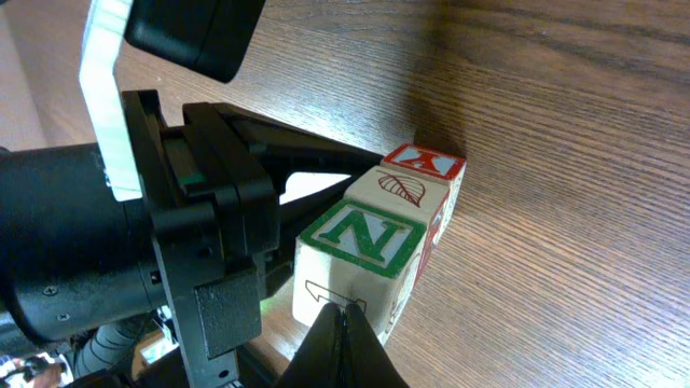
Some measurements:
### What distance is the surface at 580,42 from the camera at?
Around 0.117 meters.

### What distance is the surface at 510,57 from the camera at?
Around 0.132 meters.

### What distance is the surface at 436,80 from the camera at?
Around 0.152 meters.

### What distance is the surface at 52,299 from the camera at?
Around 0.088 meters.

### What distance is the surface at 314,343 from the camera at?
Around 0.070 meters.

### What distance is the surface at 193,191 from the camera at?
Around 0.079 meters.

